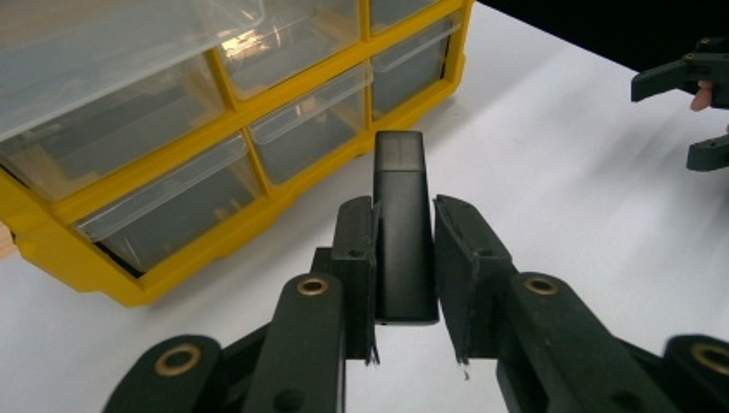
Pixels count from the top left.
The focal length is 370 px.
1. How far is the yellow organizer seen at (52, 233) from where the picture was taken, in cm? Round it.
Roughly 20 centimeters from the viewpoint.
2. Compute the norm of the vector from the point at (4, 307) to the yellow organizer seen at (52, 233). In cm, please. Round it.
About 17 centimeters.
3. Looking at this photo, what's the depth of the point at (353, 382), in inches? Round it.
Roughly 10 inches.
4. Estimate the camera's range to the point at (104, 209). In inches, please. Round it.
Its depth is about 9 inches.
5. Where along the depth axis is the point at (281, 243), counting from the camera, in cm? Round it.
Looks like 33 centimeters.
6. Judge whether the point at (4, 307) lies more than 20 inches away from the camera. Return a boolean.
False
